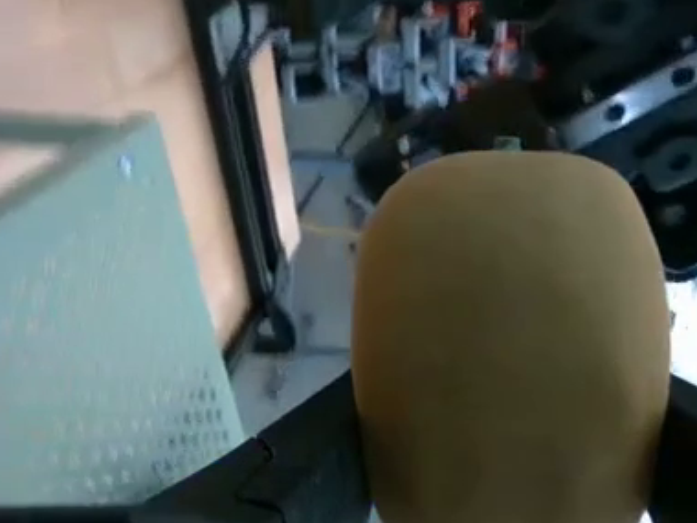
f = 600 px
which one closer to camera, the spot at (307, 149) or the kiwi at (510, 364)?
kiwi at (510, 364)
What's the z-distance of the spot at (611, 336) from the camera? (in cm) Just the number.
7.3
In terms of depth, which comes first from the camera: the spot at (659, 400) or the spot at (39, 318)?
spot at (659, 400)
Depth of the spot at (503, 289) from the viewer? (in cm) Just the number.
7.5
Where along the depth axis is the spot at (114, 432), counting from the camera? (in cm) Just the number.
26.0
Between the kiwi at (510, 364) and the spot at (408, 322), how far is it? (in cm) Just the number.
1.5
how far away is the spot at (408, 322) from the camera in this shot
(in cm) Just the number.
8.0
